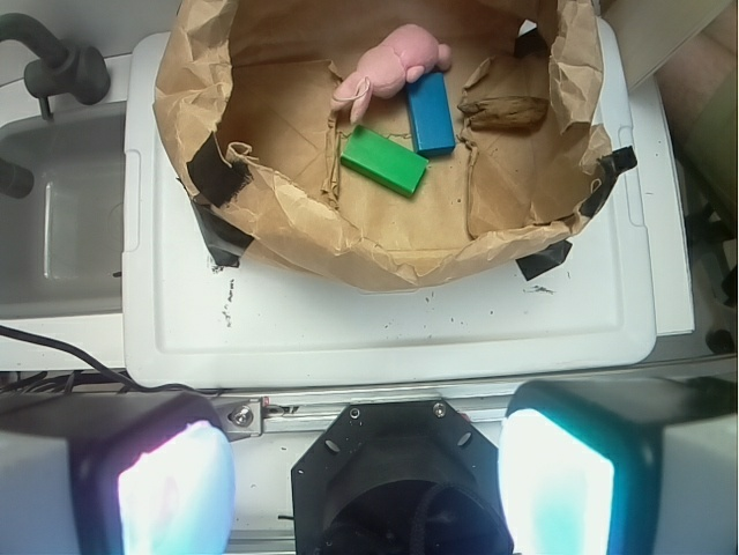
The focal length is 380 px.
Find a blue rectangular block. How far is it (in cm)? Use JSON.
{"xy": [430, 112], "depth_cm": 28.5}
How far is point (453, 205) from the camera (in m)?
0.296
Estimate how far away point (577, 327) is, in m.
0.282
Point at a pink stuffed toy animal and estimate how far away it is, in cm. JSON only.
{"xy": [393, 64], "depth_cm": 26.5}
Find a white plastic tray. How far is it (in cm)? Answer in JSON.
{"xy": [381, 335], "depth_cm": 28.7}
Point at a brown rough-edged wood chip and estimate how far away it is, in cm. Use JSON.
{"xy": [505, 112], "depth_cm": 27.7}
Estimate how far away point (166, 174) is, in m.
0.304
